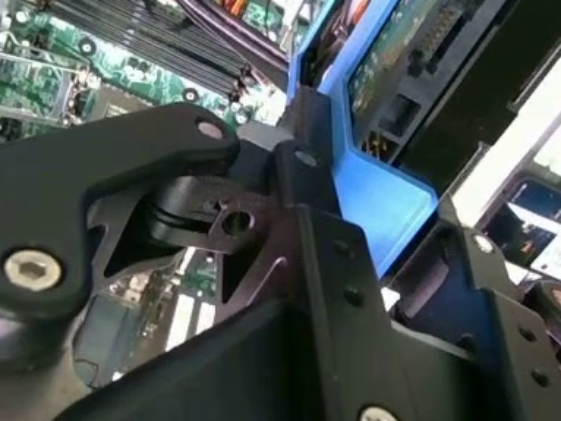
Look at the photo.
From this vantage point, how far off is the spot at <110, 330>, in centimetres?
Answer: Roughly 43.4 centimetres
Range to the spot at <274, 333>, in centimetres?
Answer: Roughly 7.9 centimetres
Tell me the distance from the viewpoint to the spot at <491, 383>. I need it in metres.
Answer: Roughly 0.084 metres
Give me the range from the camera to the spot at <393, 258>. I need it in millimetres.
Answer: Roughly 134 millimetres
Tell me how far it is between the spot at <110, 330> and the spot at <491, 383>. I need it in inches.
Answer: Roughly 15.3 inches
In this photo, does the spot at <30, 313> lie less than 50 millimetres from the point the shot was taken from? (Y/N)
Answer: N
